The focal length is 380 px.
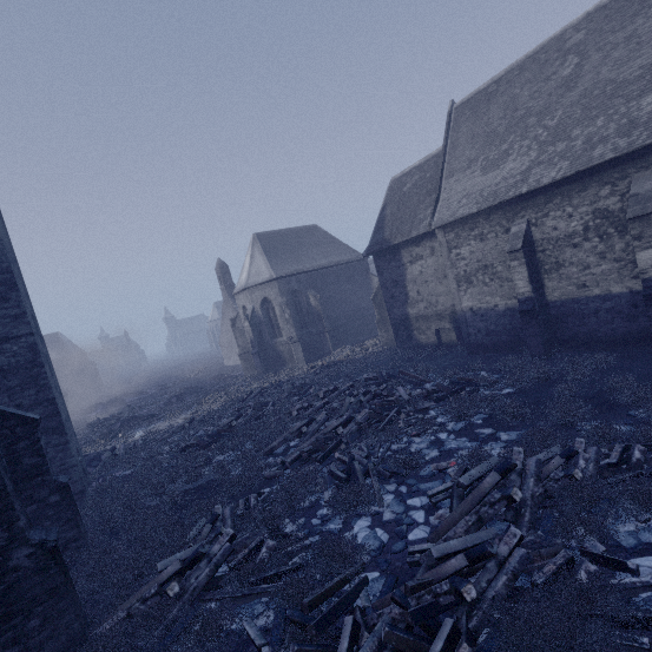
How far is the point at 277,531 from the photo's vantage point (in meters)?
8.90

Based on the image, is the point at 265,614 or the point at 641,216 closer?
the point at 265,614

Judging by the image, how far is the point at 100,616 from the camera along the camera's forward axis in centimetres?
728

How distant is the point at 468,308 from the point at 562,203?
6446 millimetres

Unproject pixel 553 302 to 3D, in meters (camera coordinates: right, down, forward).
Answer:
(9.61, -1.00, 15.80)

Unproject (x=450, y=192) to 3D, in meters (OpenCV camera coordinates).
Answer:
(6.45, -6.86, 19.29)

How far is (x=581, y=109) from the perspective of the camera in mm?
14280

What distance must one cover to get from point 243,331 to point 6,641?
27914mm

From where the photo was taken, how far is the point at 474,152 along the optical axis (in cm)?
1860

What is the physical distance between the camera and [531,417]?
10.6 m

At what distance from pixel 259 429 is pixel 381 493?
27.3 feet

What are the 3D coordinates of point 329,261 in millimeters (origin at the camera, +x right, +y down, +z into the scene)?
(345, -5876, 34077)

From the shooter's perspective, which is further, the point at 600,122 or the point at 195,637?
the point at 600,122

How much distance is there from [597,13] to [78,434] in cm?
3779

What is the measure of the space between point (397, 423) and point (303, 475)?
363 centimetres

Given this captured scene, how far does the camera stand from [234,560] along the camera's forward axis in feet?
25.0

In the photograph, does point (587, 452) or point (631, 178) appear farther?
point (631, 178)

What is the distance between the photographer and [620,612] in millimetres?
4670

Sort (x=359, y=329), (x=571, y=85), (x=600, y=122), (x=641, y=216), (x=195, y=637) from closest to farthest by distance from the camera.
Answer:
1. (x=195, y=637)
2. (x=641, y=216)
3. (x=600, y=122)
4. (x=571, y=85)
5. (x=359, y=329)

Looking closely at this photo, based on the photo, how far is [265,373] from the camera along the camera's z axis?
1218 inches

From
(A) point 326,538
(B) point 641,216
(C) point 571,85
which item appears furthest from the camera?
(C) point 571,85

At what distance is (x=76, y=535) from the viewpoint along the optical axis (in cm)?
1021

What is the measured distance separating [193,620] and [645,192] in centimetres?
1654
